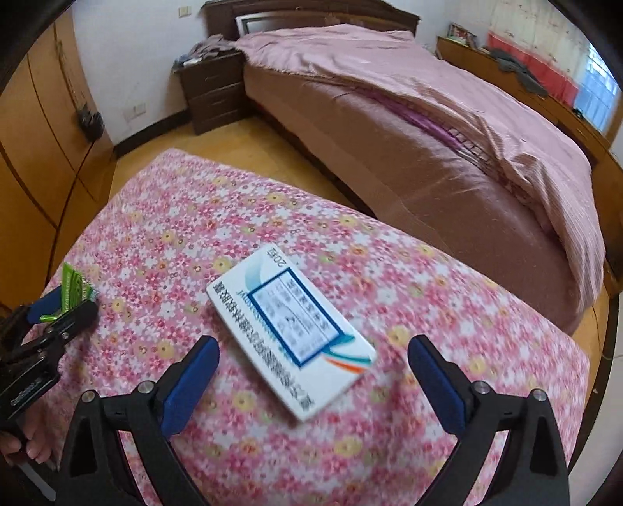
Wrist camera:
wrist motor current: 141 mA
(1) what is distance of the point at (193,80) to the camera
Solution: Approximately 958 mm
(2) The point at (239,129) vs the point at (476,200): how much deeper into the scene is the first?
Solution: Approximately 869 mm
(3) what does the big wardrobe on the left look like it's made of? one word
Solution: Wood
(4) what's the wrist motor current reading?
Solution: The wrist motor current is 141 mA.
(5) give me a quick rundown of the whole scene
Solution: It's a bedroom with a bed under pink covers, a dark nightstand and a wooden wardrobe. In front is a surface covered in pink floral cloth with a white and blue box on it. Black gripper jaws with blue pads reach in from the bottom, and a green packet is over at the left.
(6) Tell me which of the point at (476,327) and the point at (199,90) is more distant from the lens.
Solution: The point at (199,90)
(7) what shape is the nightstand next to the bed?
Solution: It's a boxy, rectangular block shape.
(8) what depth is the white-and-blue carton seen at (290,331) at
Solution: Approximately 114 mm
